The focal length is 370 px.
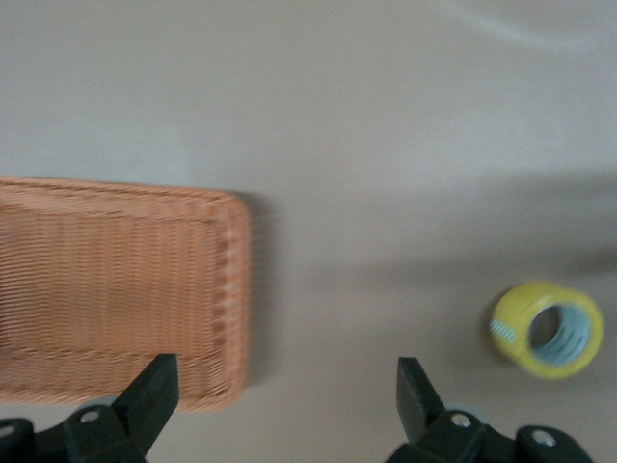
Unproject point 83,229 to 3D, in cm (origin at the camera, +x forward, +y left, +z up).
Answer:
(43.7, 26.9, 0.8)

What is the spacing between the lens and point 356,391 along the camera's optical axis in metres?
0.484

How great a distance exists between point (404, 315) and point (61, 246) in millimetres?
426

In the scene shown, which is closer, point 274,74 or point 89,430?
point 89,430

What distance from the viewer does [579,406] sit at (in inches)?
19.80

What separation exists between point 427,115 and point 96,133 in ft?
1.281

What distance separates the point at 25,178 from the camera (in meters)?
0.374

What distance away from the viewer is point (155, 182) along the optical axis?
17.34 inches

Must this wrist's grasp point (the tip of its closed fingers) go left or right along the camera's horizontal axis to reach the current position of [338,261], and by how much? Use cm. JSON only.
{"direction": "right", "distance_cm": 4.4}

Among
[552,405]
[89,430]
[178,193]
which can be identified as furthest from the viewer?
[552,405]

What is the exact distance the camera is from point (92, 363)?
1.466ft

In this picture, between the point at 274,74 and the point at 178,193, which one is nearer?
the point at 178,193

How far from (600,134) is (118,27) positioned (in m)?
0.591

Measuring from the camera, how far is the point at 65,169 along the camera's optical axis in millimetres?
434

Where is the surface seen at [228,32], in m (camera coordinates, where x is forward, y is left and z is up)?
(0.426, 0.096, 0.233)

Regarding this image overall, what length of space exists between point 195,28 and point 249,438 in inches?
19.99

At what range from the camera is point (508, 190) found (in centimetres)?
46.4

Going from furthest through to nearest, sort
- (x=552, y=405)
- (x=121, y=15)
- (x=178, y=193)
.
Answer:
1. (x=552, y=405)
2. (x=121, y=15)
3. (x=178, y=193)

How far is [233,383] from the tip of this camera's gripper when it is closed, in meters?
0.278

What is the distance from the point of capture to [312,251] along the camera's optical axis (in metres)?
0.460

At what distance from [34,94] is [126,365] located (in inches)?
13.10

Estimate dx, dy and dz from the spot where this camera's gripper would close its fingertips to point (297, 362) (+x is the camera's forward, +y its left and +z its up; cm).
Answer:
(31.1, 0.8, -9.9)

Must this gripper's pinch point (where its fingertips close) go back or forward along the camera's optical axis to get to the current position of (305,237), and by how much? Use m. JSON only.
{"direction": "forward", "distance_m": 0.293}

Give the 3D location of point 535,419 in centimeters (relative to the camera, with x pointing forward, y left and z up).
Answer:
(50.2, -30.4, -24.9)

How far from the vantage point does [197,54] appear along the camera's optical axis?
427 millimetres

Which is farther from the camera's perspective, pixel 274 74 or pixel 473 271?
pixel 473 271

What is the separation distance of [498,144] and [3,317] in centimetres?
63.8
